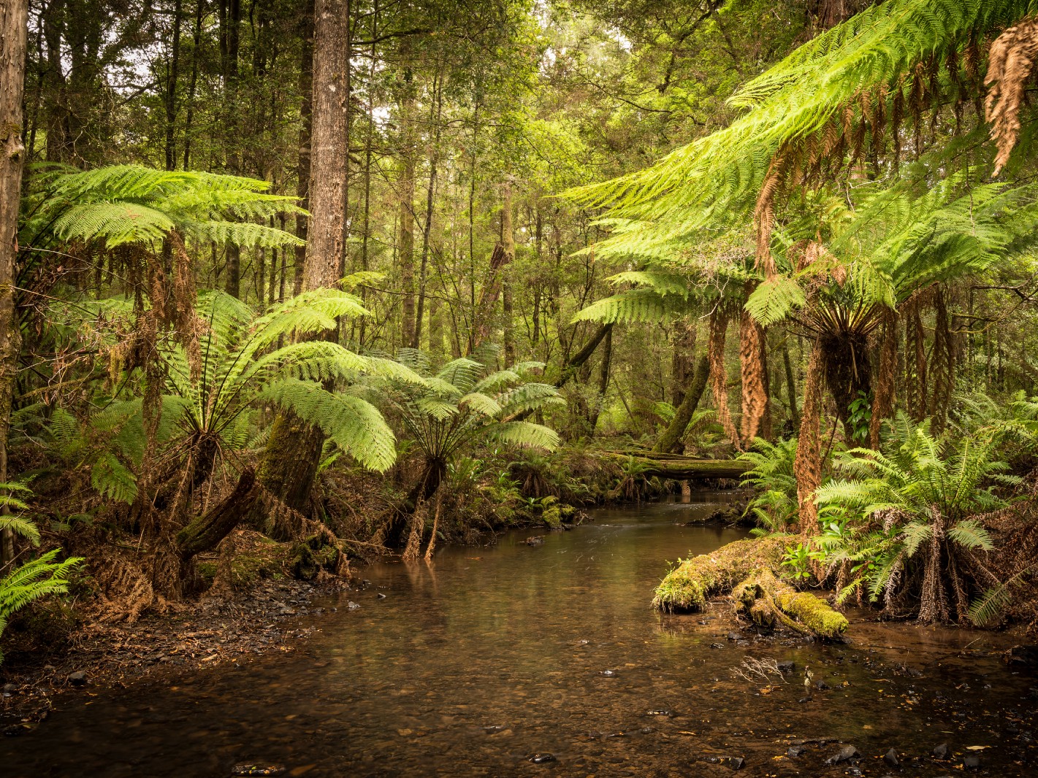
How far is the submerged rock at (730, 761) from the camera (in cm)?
279.7
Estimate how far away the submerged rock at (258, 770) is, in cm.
277.5
